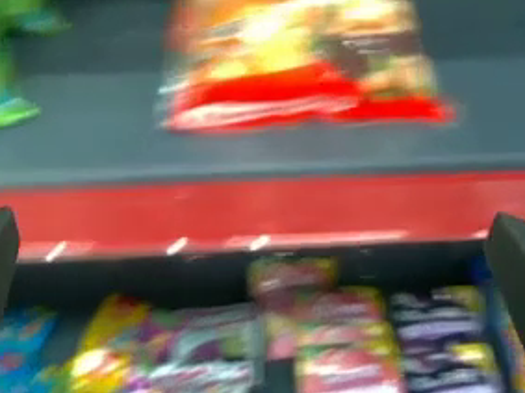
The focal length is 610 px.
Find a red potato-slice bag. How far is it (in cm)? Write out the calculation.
Pixel: (295, 43)
Edges: (173, 23), (416, 23)
Size in the image = 416 - 173 = 243 px
Physical size: about 15.9 cm
Distance from the camera = focal length * physical size / size in the image = 610 * 15.9 / 243 = 39.9 cm
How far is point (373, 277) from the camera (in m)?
0.834
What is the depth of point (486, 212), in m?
0.366
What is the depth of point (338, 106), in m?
0.396
